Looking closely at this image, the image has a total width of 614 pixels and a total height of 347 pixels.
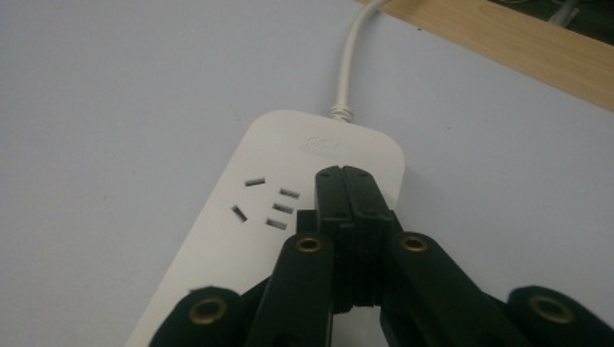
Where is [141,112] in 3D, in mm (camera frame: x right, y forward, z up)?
(-98, 185, 36)

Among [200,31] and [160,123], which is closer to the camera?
[160,123]

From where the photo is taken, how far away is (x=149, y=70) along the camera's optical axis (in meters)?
0.20

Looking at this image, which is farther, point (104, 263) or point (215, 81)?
point (215, 81)

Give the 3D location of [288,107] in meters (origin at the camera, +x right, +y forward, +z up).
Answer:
(-0.010, 0.184, 0.038)

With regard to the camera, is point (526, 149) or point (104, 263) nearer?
point (104, 263)

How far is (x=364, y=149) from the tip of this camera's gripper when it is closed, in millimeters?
26

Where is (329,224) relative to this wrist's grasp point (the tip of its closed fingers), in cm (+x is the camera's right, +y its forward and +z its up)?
(-0.4, -4.0, -0.5)

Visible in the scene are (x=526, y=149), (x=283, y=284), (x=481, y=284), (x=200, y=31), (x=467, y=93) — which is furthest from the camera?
(x=200, y=31)

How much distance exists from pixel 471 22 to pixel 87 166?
274 mm

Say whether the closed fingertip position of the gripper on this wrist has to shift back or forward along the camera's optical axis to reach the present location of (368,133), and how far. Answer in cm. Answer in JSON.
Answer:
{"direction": "forward", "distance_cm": 1.9}

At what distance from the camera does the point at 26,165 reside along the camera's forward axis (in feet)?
0.55

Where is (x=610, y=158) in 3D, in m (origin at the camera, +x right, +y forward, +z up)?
(0.155, 0.160, 0.008)

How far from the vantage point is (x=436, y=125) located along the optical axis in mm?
172

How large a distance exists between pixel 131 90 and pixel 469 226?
0.674 feet

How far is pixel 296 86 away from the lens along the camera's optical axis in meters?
0.19

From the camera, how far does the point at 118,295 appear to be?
0.13 metres

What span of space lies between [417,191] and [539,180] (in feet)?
0.20

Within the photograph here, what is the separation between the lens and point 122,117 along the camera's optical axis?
183 millimetres

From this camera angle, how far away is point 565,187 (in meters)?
0.15

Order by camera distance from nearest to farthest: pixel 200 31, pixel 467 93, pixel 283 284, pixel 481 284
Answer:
pixel 283 284 < pixel 481 284 < pixel 467 93 < pixel 200 31

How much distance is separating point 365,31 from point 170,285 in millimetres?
200

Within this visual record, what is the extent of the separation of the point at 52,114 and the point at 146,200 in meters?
0.09

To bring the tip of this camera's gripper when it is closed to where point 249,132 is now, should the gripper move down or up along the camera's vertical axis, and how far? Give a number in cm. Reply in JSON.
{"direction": "up", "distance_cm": 2.4}

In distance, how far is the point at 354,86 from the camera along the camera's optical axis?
191 mm

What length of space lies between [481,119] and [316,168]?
4.32 inches

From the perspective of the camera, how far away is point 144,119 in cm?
18.2
